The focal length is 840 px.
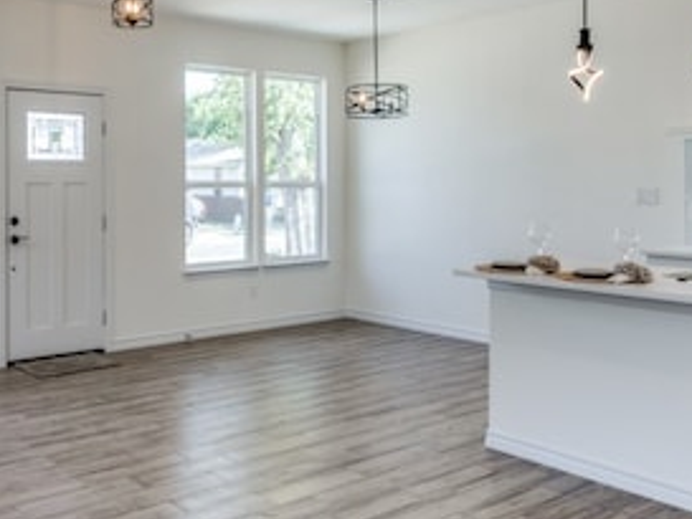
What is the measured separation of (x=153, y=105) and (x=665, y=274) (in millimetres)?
4239

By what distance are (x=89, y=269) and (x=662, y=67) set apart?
14.9ft

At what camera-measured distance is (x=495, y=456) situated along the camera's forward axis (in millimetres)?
4524

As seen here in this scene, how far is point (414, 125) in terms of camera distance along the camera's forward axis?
25.4ft

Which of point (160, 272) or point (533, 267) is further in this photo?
point (160, 272)

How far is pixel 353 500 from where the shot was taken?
12.7 ft

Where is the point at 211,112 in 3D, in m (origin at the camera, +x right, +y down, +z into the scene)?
(-1.22, -1.33, 7.40)

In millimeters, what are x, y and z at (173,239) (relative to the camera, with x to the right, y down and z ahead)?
(-1502, -181, 7148)

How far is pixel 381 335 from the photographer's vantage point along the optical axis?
7703 mm

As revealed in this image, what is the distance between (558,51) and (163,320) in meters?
3.89

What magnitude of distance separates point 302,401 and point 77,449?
1567 mm

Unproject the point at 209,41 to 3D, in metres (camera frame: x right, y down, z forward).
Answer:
(-1.22, -1.94, 7.19)

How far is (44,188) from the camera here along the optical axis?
6291 mm

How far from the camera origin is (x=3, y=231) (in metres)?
6.06

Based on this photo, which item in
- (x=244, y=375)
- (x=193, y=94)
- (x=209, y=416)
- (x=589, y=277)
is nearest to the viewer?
(x=589, y=277)

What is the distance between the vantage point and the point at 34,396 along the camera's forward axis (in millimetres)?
5405

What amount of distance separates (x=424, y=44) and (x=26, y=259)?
395cm

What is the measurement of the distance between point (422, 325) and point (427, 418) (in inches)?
107

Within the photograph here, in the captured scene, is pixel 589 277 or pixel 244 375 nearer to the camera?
pixel 589 277

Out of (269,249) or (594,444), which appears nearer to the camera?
(594,444)

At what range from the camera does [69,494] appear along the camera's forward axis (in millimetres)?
3776

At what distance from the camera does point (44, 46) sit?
6.13 metres

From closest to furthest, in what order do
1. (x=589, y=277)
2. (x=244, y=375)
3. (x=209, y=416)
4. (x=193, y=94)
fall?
(x=589, y=277) → (x=209, y=416) → (x=244, y=375) → (x=193, y=94)
